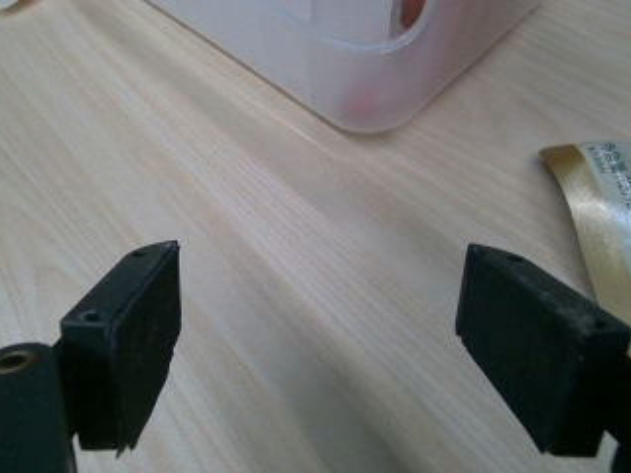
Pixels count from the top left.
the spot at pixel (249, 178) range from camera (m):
0.172
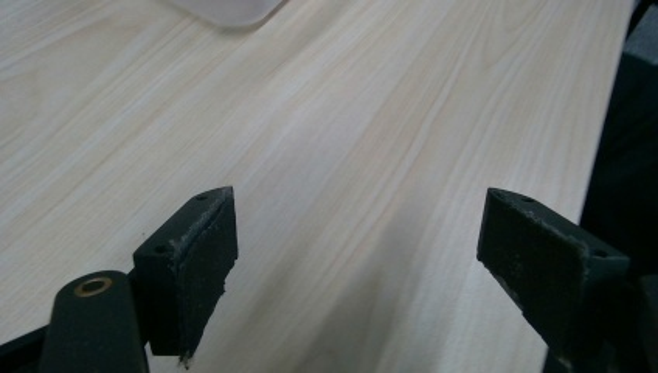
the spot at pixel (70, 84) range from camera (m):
0.160
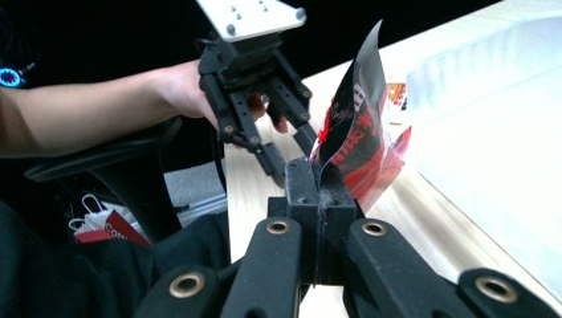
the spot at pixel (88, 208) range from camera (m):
1.074
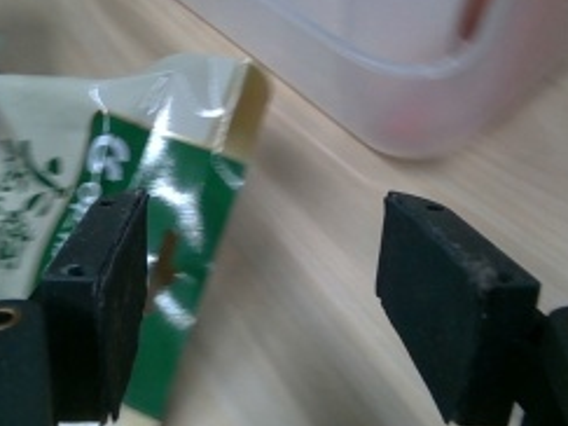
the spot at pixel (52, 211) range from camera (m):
0.160
